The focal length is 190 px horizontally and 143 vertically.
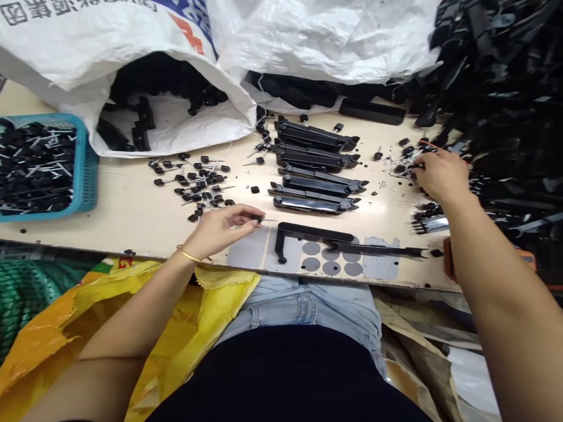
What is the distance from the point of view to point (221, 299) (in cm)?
35.4

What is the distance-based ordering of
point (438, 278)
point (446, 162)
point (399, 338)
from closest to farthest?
1. point (446, 162)
2. point (438, 278)
3. point (399, 338)

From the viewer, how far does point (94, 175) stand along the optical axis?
1.225 ft

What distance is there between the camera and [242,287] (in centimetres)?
36.5

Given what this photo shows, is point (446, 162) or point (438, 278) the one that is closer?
point (446, 162)

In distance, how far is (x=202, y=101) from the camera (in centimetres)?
40.1

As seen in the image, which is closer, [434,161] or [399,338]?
[434,161]

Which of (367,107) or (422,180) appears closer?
(422,180)

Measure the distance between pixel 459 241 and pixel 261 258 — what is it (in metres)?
0.306

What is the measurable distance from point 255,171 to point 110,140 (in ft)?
0.918

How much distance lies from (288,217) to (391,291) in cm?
79.4

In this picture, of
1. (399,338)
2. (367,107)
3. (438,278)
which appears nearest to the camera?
(438,278)

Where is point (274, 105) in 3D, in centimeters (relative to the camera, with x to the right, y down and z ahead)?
(-1.4, -28.0, 40.3)

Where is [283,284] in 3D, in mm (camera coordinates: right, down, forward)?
(4, 210, 404)

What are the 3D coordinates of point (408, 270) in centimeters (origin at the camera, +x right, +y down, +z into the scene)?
(23.5, 14.5, 35.0)

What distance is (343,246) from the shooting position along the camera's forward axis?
335 millimetres

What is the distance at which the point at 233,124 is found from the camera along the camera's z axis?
37.8 cm

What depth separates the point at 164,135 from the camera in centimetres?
39.5

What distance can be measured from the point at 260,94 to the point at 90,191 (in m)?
0.405

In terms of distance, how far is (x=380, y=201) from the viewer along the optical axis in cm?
37.7

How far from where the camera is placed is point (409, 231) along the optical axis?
1.193ft

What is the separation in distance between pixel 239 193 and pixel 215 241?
0.551ft

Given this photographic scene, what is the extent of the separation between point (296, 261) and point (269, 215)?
12.7 centimetres
